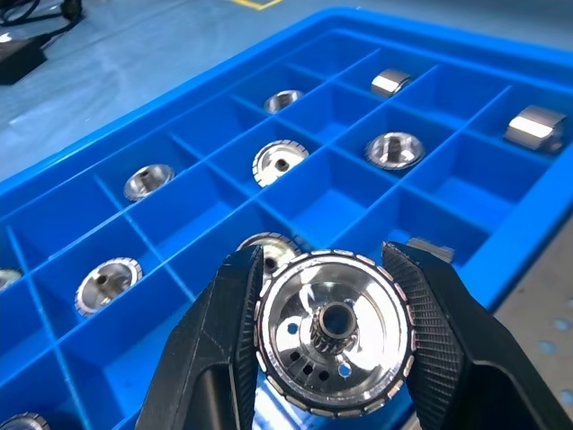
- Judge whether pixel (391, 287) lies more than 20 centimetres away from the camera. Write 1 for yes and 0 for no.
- 0
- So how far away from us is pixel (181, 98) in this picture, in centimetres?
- about 24.1 centimetres
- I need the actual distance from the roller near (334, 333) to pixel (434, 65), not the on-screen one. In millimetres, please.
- about 227 millimetres
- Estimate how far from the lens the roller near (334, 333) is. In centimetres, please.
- about 8.1 centimetres
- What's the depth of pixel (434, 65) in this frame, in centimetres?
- about 24.3 centimetres
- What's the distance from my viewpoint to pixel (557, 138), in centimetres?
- about 19.7 centimetres
